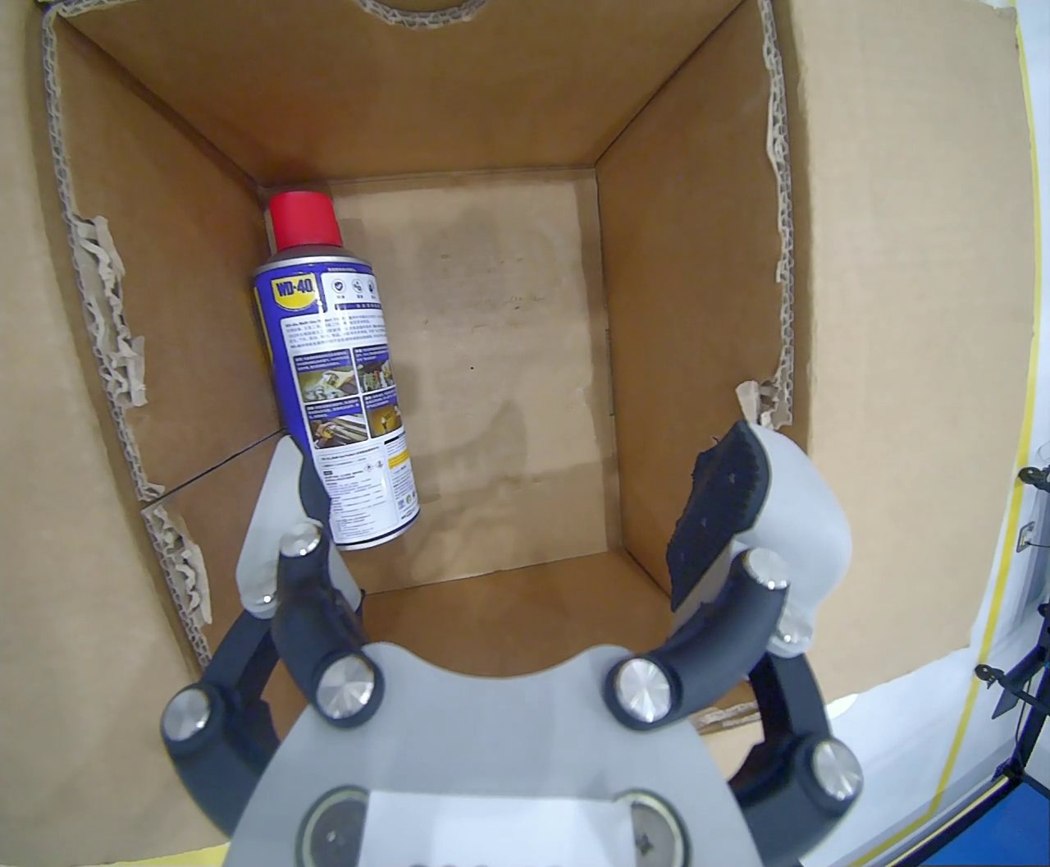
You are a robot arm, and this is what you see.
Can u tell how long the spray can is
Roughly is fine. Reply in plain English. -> At its longest, the spray can measures roughly 19cm.
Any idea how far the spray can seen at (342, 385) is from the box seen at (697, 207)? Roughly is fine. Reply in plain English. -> The box lies at a distance from the spray can of about 19cm.
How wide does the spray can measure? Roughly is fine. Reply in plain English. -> The spray can is roughly 6cm across.
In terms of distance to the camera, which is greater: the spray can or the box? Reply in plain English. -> Looking at the spray can and the box, the one further back is the spray can.
